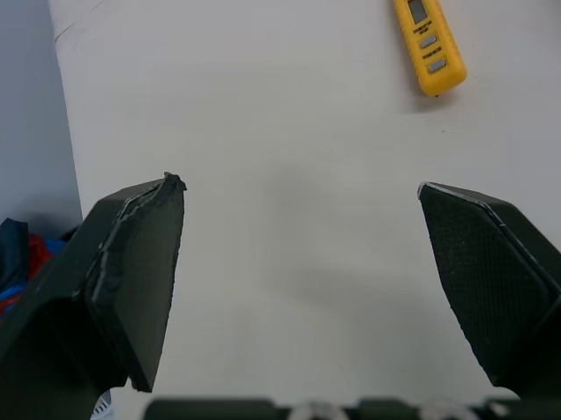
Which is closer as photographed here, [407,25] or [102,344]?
[102,344]

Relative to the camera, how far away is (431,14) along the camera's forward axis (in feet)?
0.547

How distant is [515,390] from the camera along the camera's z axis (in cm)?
6.4

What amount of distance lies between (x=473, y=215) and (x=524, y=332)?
0.082 ft

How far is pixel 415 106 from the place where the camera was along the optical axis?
6.42 inches

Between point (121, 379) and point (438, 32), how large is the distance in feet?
0.600

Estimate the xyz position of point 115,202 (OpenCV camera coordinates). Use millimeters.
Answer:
(-34, -2, 70)

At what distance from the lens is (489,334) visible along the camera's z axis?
0.229 feet

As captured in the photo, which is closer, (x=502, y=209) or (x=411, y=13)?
(x=502, y=209)

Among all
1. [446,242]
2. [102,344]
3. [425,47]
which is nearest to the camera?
[102,344]

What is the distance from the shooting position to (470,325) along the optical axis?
0.251ft

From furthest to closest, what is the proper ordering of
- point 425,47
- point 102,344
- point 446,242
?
point 425,47, point 446,242, point 102,344

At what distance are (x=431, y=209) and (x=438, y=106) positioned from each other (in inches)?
3.34

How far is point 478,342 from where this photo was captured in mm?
73

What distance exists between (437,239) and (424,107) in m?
0.093

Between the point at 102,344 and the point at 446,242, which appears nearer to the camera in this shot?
the point at 102,344

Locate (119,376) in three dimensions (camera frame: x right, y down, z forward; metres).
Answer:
(-0.030, 0.031, 0.063)

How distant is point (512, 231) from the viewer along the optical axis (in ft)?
0.214

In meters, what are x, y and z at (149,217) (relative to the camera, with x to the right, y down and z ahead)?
(-0.027, 0.001, 0.071)

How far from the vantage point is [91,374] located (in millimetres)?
61

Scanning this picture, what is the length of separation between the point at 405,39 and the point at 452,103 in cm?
4.9

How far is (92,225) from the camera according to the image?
63 mm
